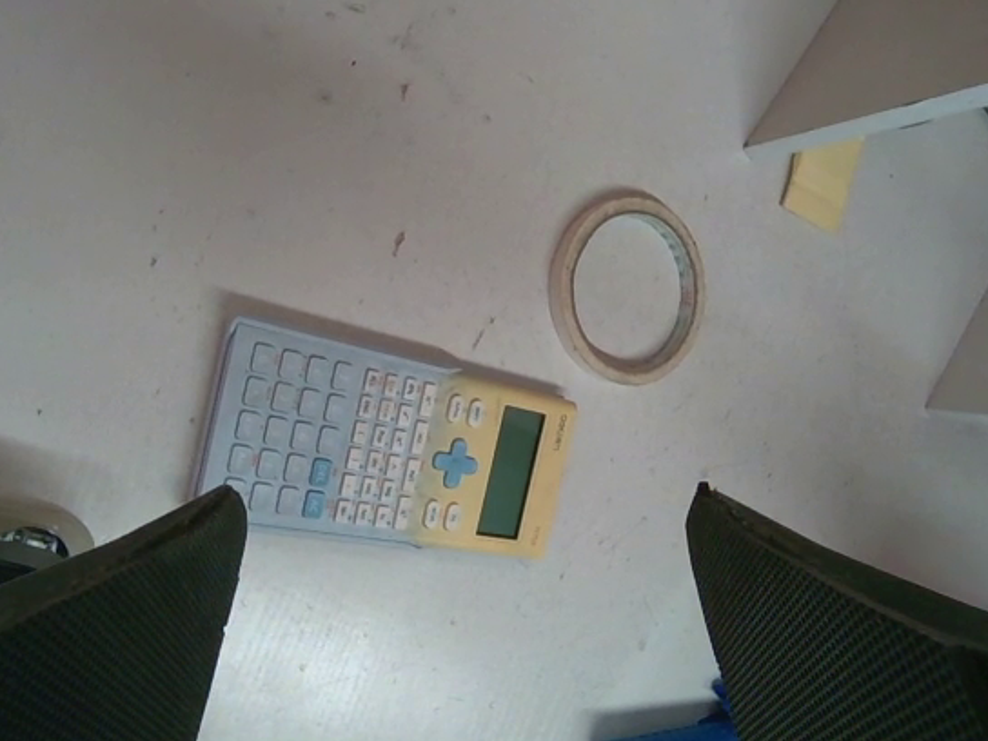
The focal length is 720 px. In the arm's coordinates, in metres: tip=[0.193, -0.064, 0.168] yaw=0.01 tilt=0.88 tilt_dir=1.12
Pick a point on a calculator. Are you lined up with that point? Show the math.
Calculator: pixel (345, 440)
Where the gripper would land if lowered straight down: (288, 425)
Gap right in the image ≈ 0.023 m
Gap up in the image ≈ -0.007 m
Image right, in the arm's axes = (cos(yaw), sin(yaw)) = (cos(0.01), sin(0.01)) = (1.000, 0.010)
Image up, in the arm's axes = (-sin(yaw), cos(yaw)) = (-0.010, 1.000)
Move = gap right · image right + gap up · image up = 0.023 · (1.000, 0.010) + (-0.007) · (-0.010, 1.000) = (0.023, -0.007) m
Goal = tip + move = (0.193, -0.064) + (0.023, -0.007) = (0.216, -0.071) m
Length of the move = √(0.023² + (-0.007)²) = 0.024 m
Lined up (within 0.02 m)? 0.024 ≥ 0.02, so no
